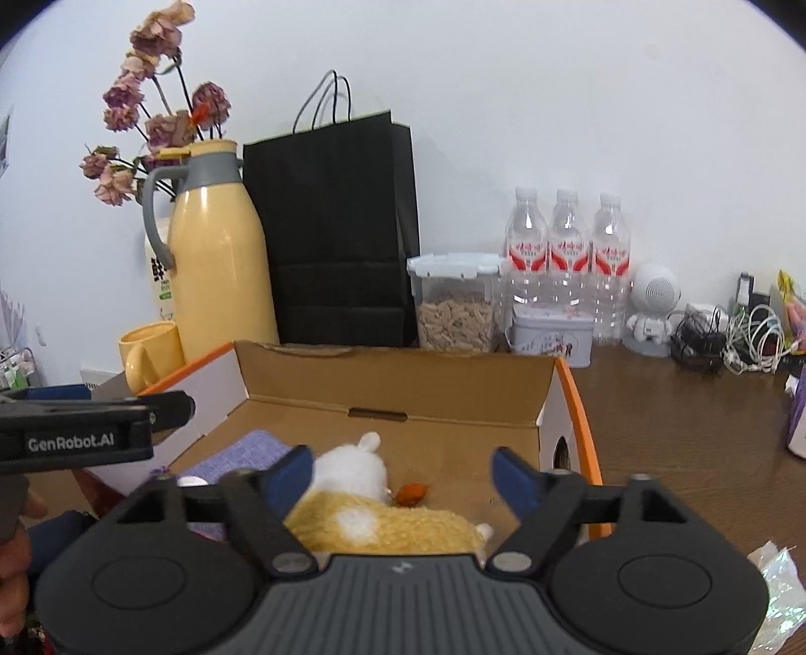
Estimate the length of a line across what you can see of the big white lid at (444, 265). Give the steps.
True size ≈ 11.7 cm
Opposite edges: (407, 265), (503, 265)
Size in the image = 503 - 407 = 96 px
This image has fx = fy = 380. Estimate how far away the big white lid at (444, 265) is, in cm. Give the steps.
Distance from the camera = focal length · true size / size in the image = 380 · 11.7 / 96 = 46.3 cm
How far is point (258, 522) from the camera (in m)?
0.068
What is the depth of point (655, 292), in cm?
43.7
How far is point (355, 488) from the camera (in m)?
0.189
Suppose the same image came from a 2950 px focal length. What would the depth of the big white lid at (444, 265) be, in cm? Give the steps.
Distance from the camera = focal length · true size / size in the image = 2950 · 11.7 / 96 = 359.5 cm
